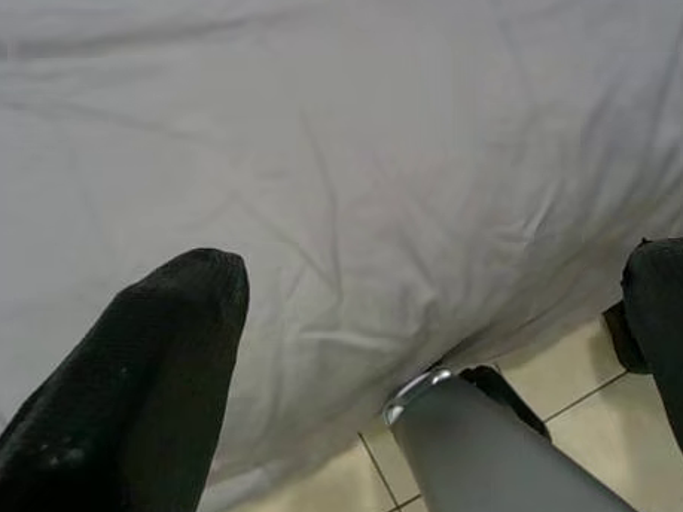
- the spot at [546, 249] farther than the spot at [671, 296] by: 22 cm.
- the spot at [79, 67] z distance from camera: 29 cm.
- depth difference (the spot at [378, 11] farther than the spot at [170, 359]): 21 cm.
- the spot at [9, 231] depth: 28 cm.
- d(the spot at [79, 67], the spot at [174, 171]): 7 cm.
